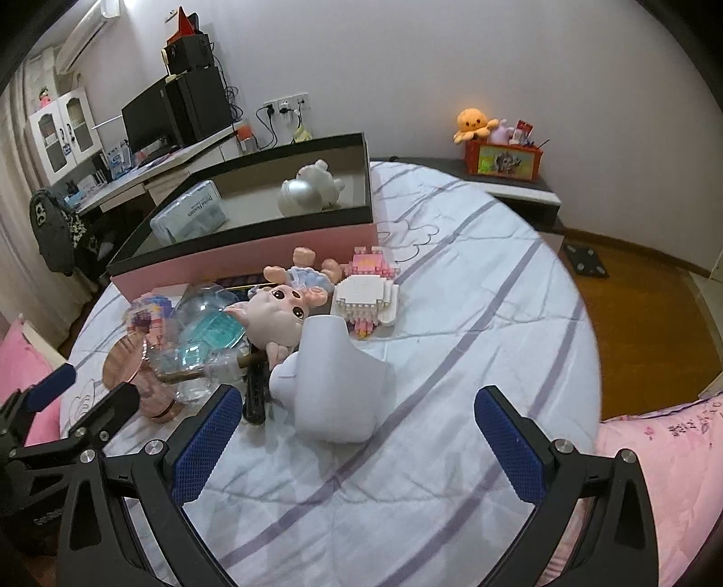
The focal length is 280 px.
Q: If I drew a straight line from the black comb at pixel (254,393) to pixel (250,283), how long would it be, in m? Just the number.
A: 0.095
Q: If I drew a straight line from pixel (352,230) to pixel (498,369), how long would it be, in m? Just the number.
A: 0.130
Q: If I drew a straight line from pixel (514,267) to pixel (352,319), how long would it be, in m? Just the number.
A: 0.137
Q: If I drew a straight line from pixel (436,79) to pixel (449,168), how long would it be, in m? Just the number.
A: 0.438
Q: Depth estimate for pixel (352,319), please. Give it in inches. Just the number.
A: 7.1
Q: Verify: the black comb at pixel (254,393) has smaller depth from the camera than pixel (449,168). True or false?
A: true
